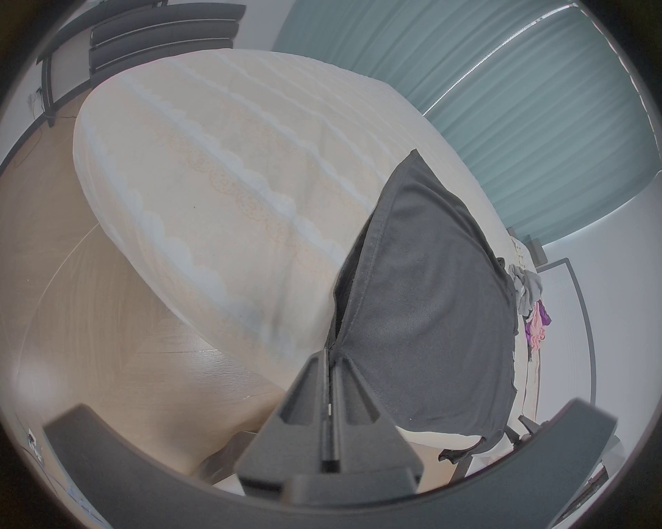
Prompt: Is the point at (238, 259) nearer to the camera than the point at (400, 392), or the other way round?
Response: The point at (238, 259) is closest.

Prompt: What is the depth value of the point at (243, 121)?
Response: Close to 13.4 cm.

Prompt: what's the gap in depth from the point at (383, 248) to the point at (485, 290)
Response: Looks like 9.9 cm.

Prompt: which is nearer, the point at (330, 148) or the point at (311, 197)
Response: The point at (311, 197) is closer to the camera.

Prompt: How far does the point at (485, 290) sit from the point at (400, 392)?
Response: Looks like 26.6 cm.

